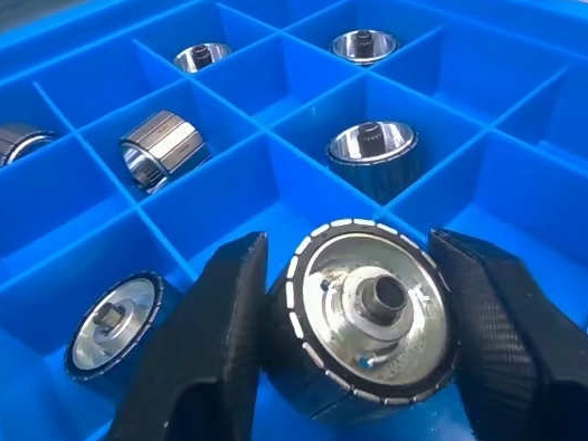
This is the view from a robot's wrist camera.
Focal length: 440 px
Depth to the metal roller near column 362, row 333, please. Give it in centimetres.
Approximately 7.8 centimetres.
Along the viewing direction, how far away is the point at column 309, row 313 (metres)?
It's about 0.079 metres away.
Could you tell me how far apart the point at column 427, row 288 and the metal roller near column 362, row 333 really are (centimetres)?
Around 2.1 centimetres.
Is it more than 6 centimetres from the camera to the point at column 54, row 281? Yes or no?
yes
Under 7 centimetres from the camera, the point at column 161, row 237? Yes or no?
no
